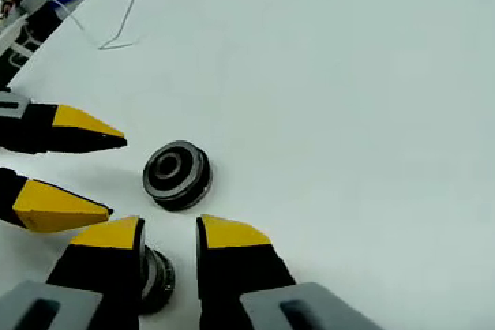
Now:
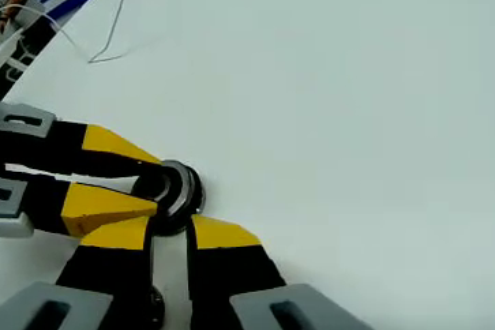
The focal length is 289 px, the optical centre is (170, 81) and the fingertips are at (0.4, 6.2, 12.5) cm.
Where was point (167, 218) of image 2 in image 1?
[175, 195]
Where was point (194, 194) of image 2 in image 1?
[203, 172]
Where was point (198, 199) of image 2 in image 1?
[206, 177]
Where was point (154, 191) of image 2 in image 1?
[166, 169]
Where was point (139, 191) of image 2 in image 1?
[152, 169]
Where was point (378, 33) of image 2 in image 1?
[378, 33]
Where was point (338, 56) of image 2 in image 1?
[340, 53]
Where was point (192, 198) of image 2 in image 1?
[201, 176]
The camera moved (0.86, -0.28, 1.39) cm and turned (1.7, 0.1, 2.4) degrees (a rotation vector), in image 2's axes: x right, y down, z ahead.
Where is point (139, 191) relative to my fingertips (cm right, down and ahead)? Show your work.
Match in image 1: (152, 169)
Lens distortion: too large to triangulate
Estimated depth ≈ 15.5 cm
Right of the camera ≈ -1.7 cm
Down from the camera ≈ 6.2 cm
Offset = (right, down, depth) - fingertips = (-1.7, 6.2, 15.5) - (0.4, 6.2, 12.5) = (-2.1, 0.0, 3.0) cm
Would closing now pinch that exact spot? no
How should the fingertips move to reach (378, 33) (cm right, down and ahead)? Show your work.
Match in image 1: (378, 33)
Lens distortion: too large to triangulate
Estimated depth ≈ 16.2 cm
Right of the camera ≈ 14.6 cm
Down from the camera ≈ -3.4 cm
Offset = (right, down, depth) - fingertips = (14.6, -3.4, 16.2) - (0.4, 6.2, 12.5) = (14.2, -9.6, 3.7) cm
Would closing now pinch that exact spot? no
